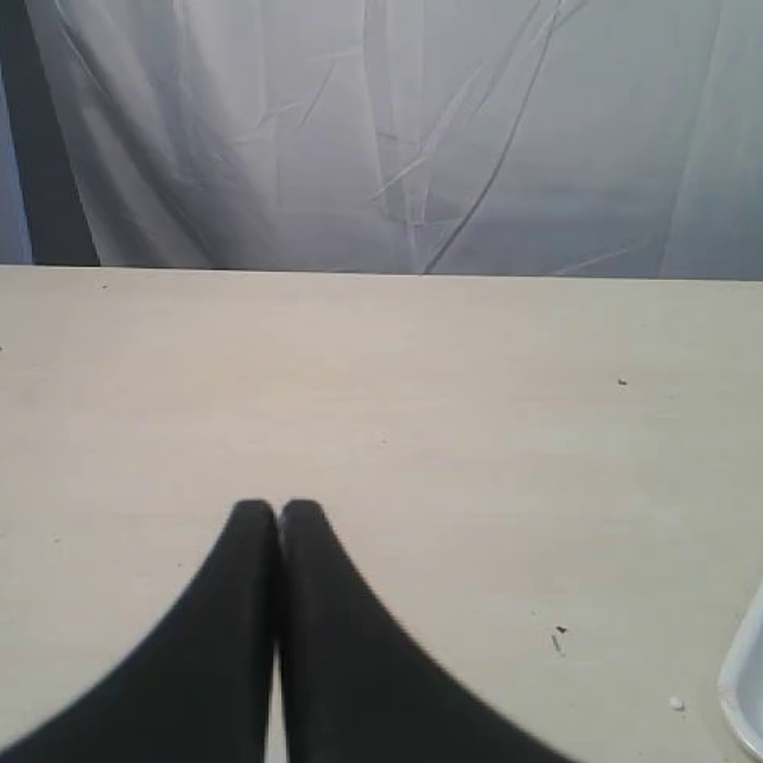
Q1. Which direction, left or right, aligns the end effector with the tray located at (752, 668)?
A1. Right.

Q2. How much up or down, in tool terms, separates the jaws' aim from the tray? Report lengths in inches.
A2. Down: 6.3 inches.

Q3. If the end effector travels 10 inches straight along where it's pointed, does it stop short of the tray?
A3. No.

